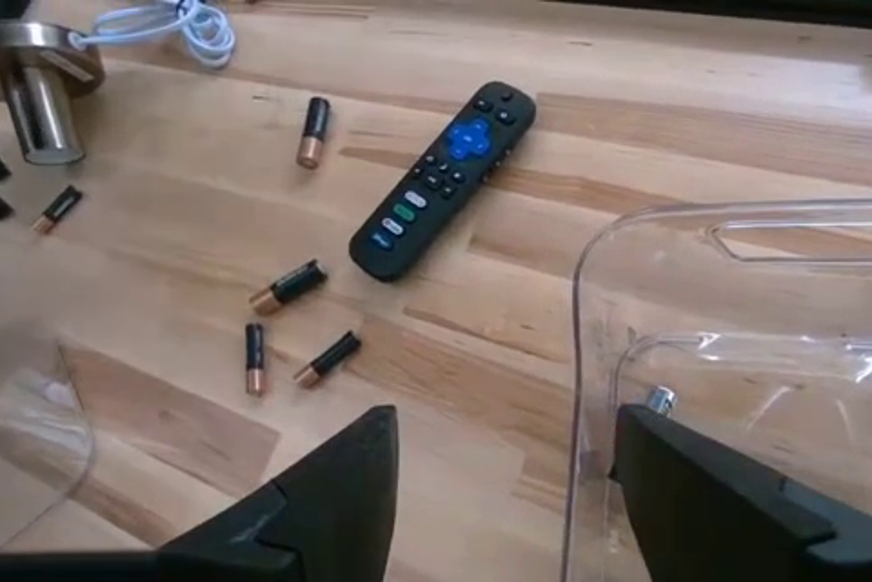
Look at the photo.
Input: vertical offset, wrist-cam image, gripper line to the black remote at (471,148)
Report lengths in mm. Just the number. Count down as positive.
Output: -33
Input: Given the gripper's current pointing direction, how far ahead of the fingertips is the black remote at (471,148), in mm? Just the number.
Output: 262
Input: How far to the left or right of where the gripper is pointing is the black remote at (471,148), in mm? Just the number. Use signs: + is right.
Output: -4
